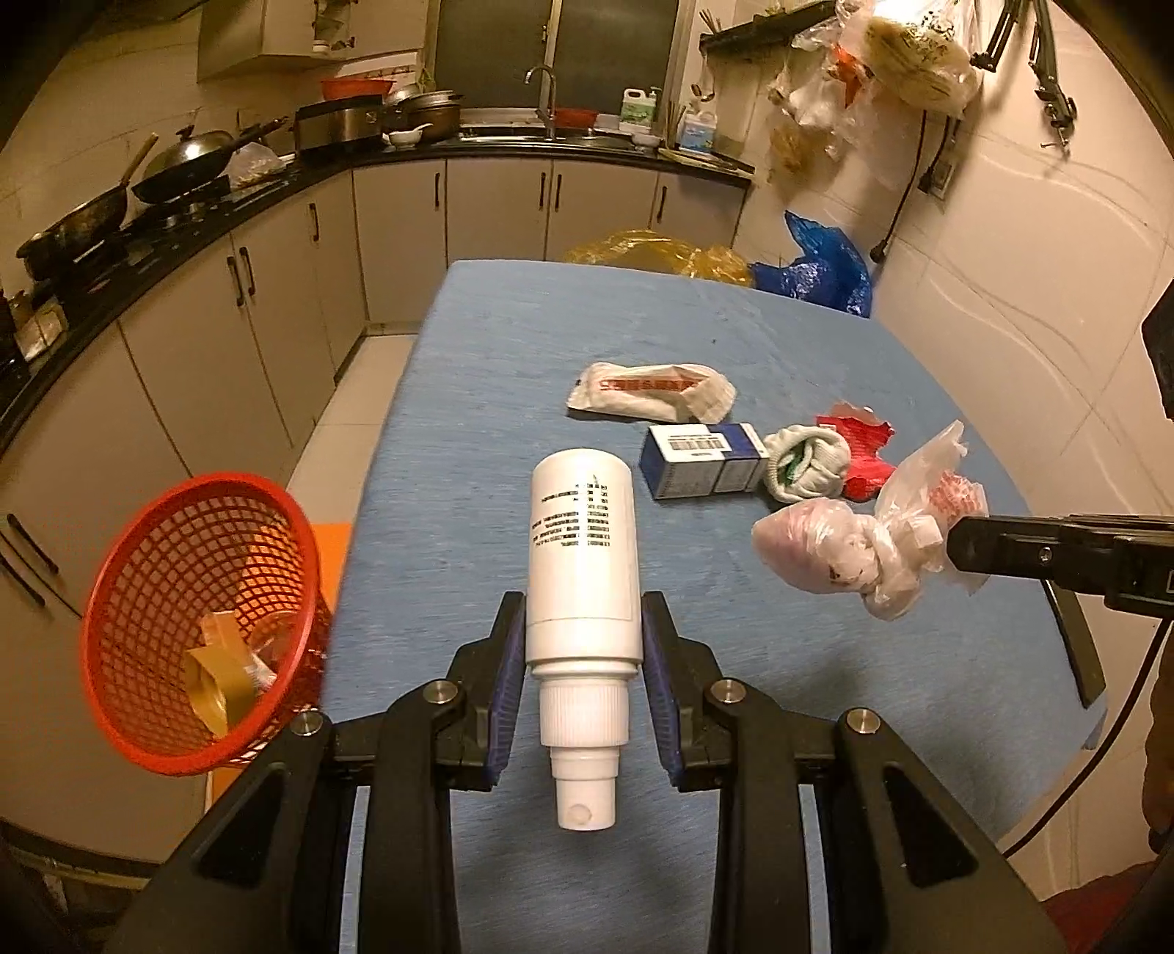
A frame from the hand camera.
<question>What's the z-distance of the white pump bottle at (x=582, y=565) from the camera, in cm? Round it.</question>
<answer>11 cm</answer>
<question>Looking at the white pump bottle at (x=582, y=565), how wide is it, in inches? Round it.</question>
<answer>1 in</answer>
